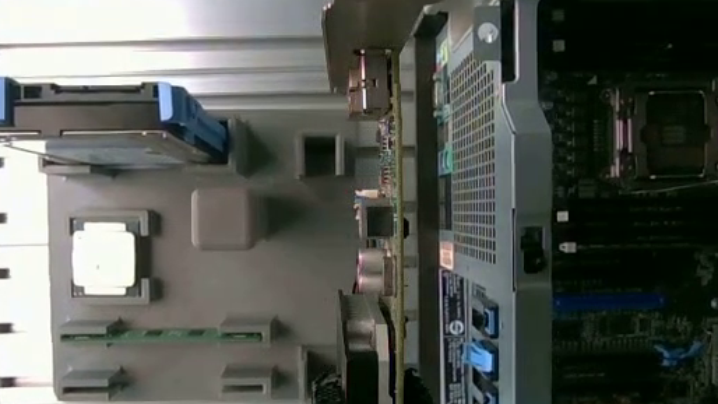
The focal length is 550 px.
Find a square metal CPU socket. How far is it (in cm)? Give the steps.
Location: (672, 125)
Edge pixels: (671, 80), (671, 185)
Span in pixels = 185 - 80 = 105 px
Real span ≈ 7.3 cm
Depth = focal length * real span / span in pixels = 550 * 7.3 / 105 = 38.2 cm
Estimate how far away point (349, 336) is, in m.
0.143
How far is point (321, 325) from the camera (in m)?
0.398
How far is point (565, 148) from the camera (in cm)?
38.2
